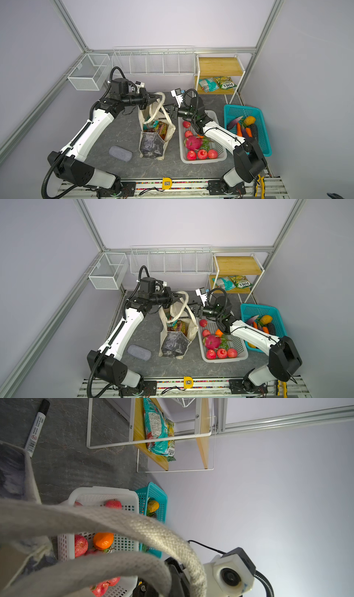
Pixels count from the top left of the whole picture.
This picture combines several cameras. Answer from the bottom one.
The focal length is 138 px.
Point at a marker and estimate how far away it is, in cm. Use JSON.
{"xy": [36, 426], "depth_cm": 29.4}
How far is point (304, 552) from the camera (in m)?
0.602
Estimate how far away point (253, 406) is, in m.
0.543
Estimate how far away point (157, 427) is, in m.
0.415
